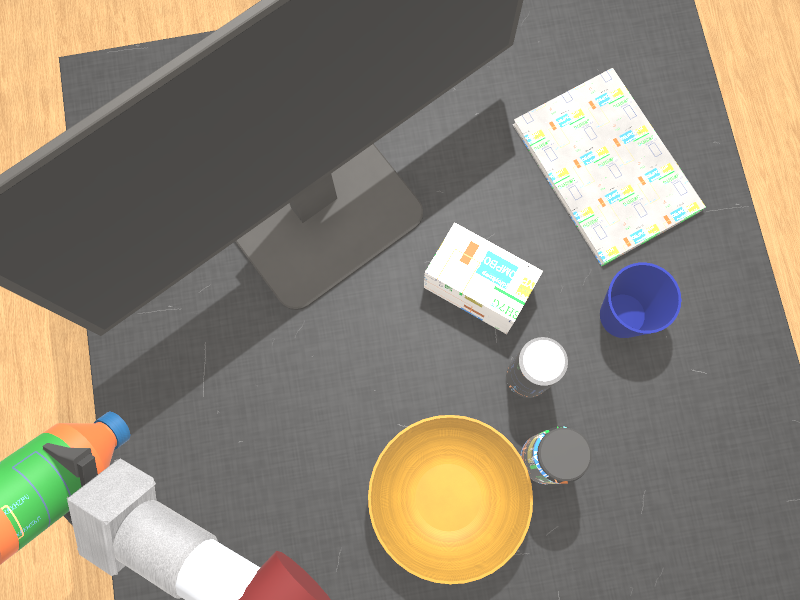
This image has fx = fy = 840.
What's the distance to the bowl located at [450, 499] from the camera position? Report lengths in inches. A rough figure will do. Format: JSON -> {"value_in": 40}
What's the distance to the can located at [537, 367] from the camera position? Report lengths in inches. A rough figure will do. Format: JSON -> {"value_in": 36}
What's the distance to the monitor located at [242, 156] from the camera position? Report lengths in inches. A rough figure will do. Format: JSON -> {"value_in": 31}
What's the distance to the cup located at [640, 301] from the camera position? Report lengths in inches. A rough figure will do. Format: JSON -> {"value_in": 41}
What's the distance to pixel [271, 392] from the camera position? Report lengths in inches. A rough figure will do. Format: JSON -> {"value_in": 41}
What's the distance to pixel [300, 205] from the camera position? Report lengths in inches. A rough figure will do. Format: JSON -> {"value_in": 40}
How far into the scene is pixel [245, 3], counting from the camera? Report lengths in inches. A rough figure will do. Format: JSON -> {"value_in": 78}
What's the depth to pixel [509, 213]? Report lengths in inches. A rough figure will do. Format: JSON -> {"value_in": 43}
